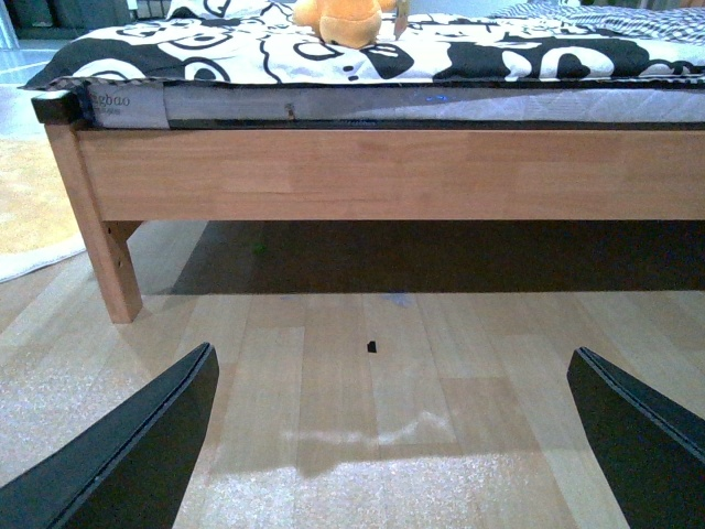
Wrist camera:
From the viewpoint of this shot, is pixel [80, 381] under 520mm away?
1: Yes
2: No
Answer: 2
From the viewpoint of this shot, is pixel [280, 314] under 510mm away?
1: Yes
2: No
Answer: 2
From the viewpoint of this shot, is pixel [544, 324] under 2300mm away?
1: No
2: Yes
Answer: 2
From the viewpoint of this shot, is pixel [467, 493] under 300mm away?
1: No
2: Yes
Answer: 1
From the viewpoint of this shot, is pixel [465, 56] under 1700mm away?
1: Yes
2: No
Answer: 1
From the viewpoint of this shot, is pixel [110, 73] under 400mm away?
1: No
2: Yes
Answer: 1
